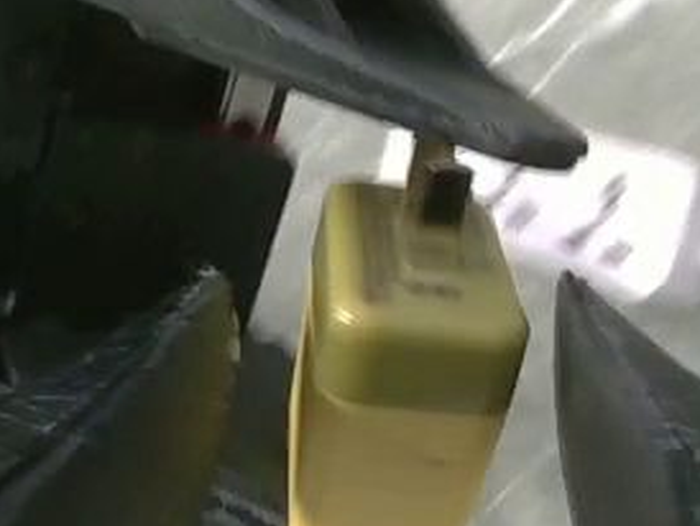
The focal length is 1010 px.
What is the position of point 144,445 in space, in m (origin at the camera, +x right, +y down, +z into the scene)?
(-0.022, 0.020, 0.112)

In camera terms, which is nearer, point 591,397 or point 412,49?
point 591,397

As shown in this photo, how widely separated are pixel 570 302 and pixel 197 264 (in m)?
0.095

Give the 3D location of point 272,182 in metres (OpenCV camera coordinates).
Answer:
(-0.016, -0.017, 0.207)

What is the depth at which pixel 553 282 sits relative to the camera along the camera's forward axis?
40.9cm

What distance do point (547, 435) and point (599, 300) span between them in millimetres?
284

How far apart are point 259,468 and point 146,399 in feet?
0.182

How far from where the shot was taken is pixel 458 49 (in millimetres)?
156

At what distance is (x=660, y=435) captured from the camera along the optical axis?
8.8cm

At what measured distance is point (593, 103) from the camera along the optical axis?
0.403 meters

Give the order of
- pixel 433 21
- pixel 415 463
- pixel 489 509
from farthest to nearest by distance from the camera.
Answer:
pixel 489 509
pixel 433 21
pixel 415 463

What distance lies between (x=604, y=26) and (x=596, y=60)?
0.014m

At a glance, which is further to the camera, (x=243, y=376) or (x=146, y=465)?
(x=243, y=376)

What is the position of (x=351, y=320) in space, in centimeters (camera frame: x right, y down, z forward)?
(0.0, 0.7, 12.7)

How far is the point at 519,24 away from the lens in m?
0.442

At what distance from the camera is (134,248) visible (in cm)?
20.1

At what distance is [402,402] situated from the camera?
131mm

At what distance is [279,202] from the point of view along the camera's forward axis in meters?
0.210

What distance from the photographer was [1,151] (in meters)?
0.181

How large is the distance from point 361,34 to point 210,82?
5.4 centimetres

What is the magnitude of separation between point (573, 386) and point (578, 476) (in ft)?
0.038

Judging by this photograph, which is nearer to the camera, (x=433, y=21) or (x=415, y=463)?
(x=415, y=463)

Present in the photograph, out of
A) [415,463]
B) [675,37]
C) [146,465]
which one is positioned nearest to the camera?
[146,465]
